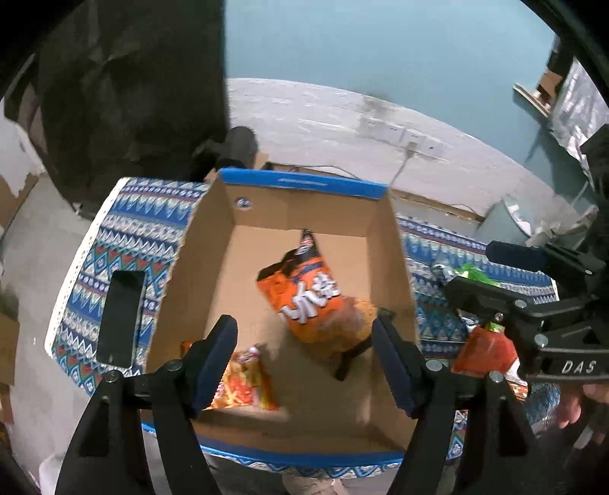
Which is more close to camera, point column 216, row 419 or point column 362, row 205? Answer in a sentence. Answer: Looking at point column 216, row 419 and point column 362, row 205, what sits nearer the lens is point column 216, row 419.
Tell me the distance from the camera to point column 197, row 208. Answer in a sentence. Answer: From the lens, point column 197, row 208 is about 23.3 cm away.
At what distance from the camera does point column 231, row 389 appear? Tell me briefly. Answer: Point column 231, row 389 sits 19.6 cm from the camera.
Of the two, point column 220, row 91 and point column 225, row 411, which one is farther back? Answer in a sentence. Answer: Of the pair point column 220, row 91 and point column 225, row 411, the one farther out is point column 220, row 91.
